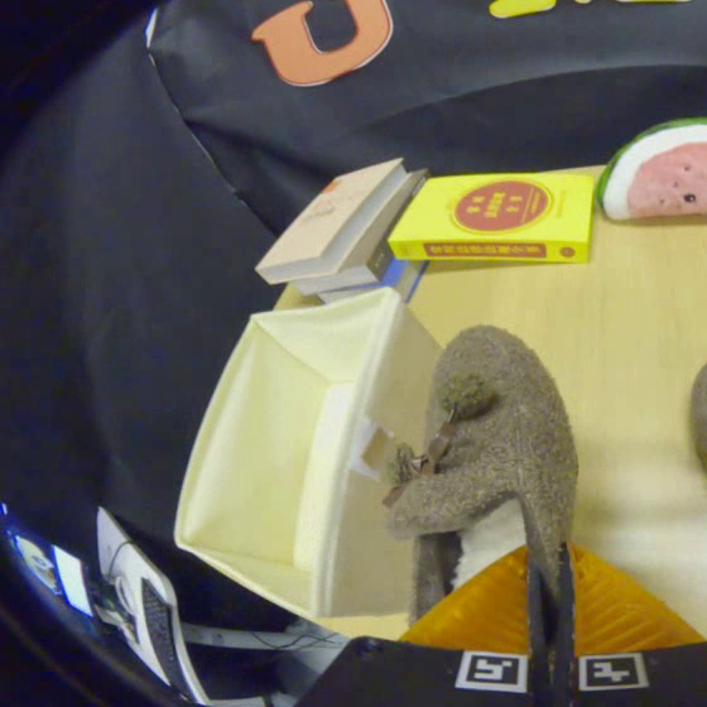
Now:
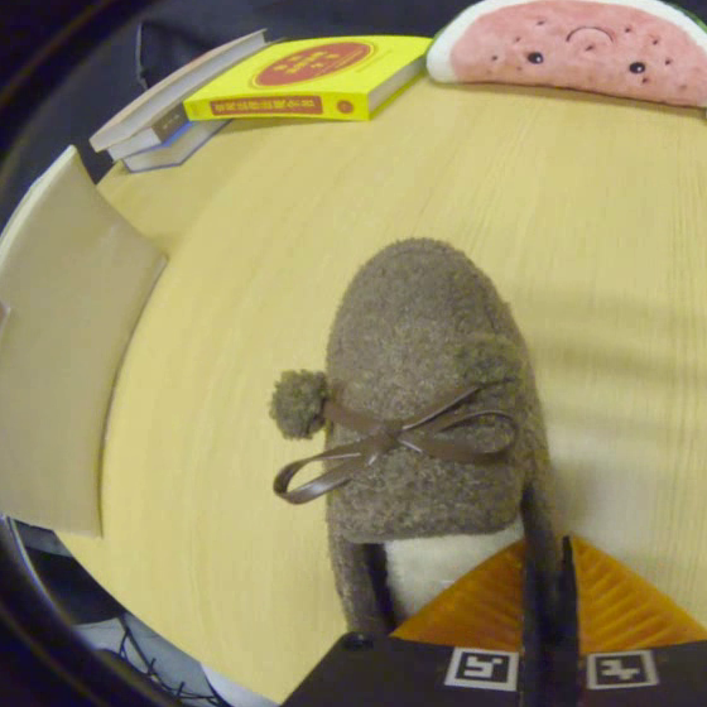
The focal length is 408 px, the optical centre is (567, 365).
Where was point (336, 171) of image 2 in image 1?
[602, 304]
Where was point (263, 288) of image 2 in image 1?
[607, 392]
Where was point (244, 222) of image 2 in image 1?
[546, 348]
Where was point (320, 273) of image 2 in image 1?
[648, 377]
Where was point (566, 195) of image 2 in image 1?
out of view
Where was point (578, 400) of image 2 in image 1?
out of view
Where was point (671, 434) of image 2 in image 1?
out of view
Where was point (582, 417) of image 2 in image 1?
out of view
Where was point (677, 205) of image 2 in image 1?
out of view
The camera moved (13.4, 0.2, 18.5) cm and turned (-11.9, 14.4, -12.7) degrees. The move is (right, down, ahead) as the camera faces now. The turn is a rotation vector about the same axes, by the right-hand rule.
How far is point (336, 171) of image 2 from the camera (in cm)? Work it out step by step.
Match in image 1: (602, 304)
Lens distortion: too large to triangulate
Depth ≈ 24.3 cm
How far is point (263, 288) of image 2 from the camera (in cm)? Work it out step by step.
Match in image 1: (607, 392)
Lens distortion: too large to triangulate
Depth ≈ 19.9 cm
